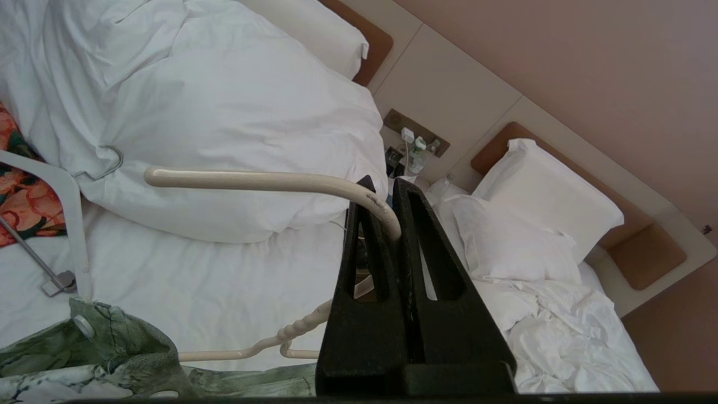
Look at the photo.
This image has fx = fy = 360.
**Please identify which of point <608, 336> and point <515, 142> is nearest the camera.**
Point <608, 336>, by the look of it.

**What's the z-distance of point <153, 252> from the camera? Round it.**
I'd estimate 0.8 m.

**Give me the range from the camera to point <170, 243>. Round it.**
Point <170, 243> sits about 0.8 m away.

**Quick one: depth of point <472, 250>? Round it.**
I'd estimate 1.4 m.

